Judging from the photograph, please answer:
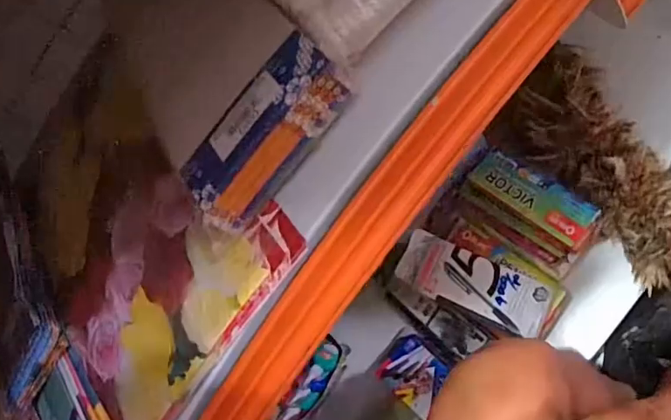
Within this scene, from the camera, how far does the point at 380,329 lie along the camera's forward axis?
2.220 ft

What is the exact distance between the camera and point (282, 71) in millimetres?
258

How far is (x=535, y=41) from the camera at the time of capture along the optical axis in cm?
25.7

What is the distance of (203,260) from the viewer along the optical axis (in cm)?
29.2

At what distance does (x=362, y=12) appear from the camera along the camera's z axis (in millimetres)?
243

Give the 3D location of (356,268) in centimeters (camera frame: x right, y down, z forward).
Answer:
(1.0, 3.0, 27.7)

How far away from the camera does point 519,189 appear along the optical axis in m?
0.574

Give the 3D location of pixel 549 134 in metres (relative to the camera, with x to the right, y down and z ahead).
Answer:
(0.248, -0.088, 0.587)

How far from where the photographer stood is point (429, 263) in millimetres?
604

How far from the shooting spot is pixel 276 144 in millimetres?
257

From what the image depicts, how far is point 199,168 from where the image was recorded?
10.59 inches
